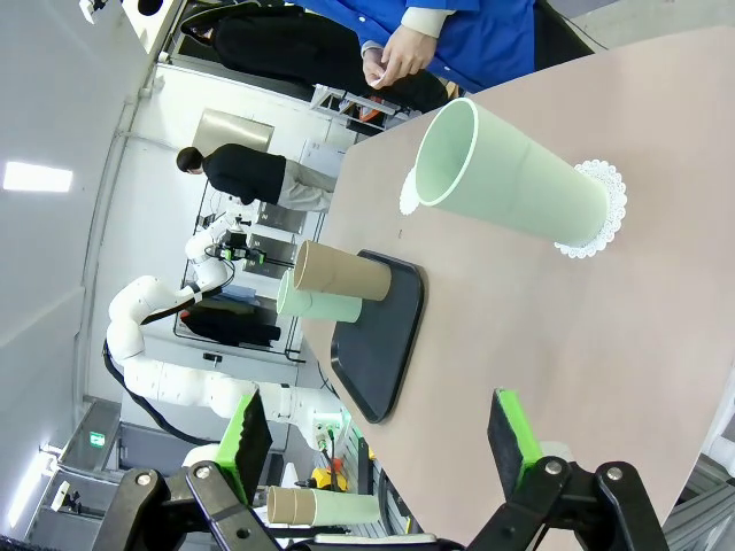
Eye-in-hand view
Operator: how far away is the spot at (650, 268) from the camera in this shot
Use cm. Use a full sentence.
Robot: The spot at (650, 268) lies at roughly 27.3 centimeters from the camera.
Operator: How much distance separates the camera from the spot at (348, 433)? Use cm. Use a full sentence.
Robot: In this image, the depth of the spot at (348, 433) is roughly 110.6 centimeters.
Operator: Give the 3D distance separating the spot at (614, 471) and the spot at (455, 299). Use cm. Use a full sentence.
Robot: Taking depth into account, the spot at (614, 471) and the spot at (455, 299) are 45.0 centimeters apart.
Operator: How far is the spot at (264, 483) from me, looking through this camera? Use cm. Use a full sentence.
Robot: The z-distance from the camera to the spot at (264, 483) is 487.5 centimeters.
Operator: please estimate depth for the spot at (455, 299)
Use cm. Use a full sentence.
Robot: Along the camera's viewing axis, the spot at (455, 299) is 53.2 centimeters out.
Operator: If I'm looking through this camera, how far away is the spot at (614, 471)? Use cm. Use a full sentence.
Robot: The scene depth at the spot at (614, 471) is 8.6 centimeters.
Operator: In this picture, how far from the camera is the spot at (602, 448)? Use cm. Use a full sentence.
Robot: Seen from the camera, the spot at (602, 448) lies at a depth of 27.8 centimeters.
